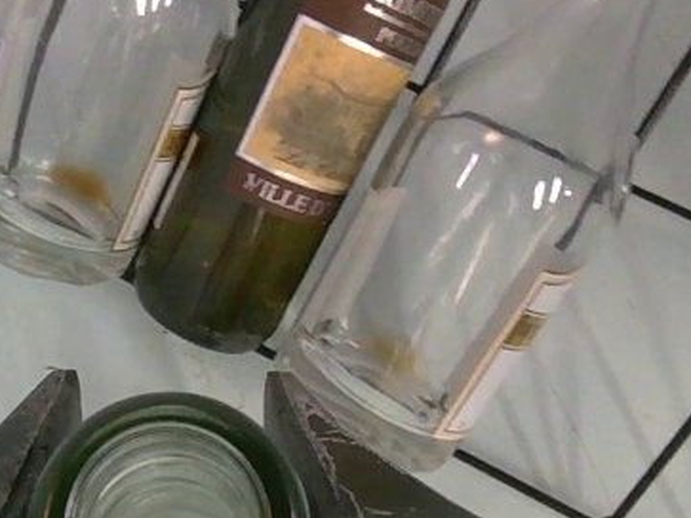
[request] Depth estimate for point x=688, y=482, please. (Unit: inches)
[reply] Its depth is about 17.2 in.
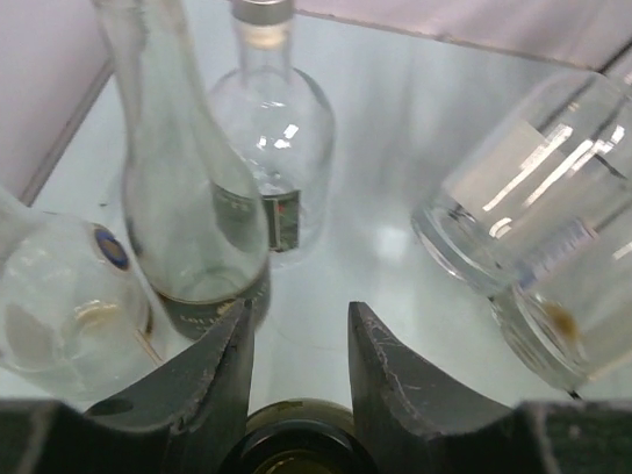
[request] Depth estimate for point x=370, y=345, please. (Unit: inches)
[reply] Its depth is about 4.1 in.
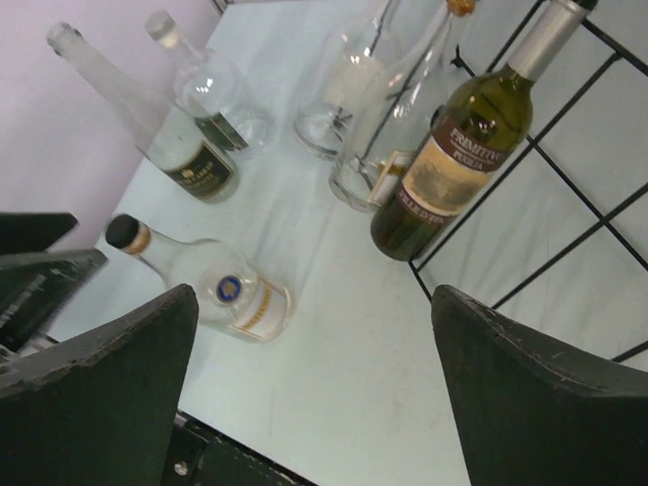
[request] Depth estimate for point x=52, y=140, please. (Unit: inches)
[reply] Its depth is about 26.5 in.
